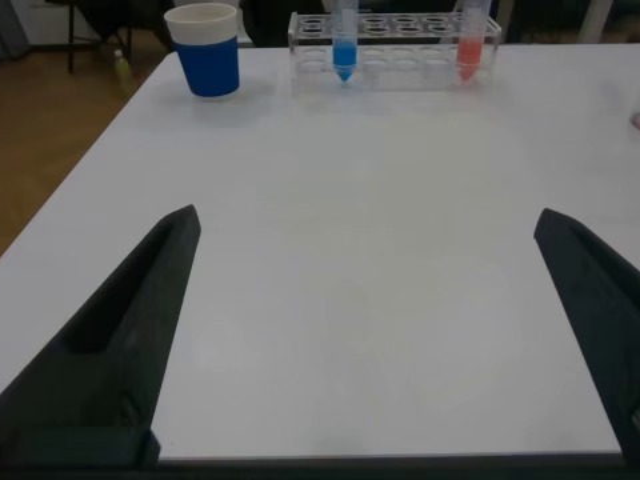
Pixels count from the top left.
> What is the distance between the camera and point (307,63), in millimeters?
549
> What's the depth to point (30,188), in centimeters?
166
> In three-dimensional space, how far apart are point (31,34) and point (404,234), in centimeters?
330
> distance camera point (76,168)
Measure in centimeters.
41
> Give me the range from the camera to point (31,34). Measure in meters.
2.73
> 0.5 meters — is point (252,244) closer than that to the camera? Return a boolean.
True
